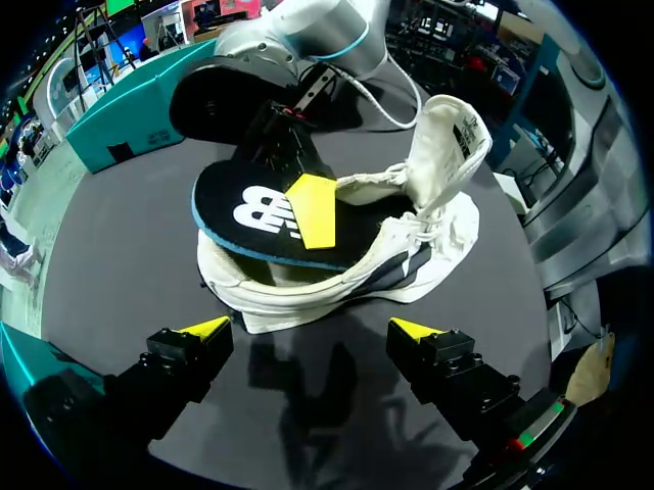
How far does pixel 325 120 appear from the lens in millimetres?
340

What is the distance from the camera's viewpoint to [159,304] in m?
0.184

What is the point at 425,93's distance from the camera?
0.478 metres

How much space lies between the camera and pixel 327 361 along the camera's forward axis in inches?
6.97

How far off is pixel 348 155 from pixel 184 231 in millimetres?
247

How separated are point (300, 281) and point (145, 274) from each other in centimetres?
21.0

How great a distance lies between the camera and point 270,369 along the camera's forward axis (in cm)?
17.0

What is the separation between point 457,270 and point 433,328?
0.081 m

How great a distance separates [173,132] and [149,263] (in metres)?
0.241

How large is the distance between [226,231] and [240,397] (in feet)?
0.544

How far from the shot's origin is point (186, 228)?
0.228m

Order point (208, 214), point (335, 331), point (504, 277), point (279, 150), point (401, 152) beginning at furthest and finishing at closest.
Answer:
point (401, 152), point (504, 277), point (335, 331), point (279, 150), point (208, 214)

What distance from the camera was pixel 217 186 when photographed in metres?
0.093

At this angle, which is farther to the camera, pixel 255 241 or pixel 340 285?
pixel 340 285

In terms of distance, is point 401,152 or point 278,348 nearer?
point 278,348

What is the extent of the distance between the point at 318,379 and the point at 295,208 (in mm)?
152

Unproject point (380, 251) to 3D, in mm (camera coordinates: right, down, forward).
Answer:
(34, 4, 118)

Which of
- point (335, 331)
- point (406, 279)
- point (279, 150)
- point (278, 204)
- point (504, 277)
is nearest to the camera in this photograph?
point (278, 204)

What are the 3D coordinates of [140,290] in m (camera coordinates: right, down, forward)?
(-0.213, 0.055, 0.187)

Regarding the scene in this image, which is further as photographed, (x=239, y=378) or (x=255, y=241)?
(x=239, y=378)

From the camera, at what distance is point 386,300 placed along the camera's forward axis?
20.6 centimetres

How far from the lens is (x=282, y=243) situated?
105 mm

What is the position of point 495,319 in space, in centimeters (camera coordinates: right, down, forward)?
(22.4, 9.6, 19.6)
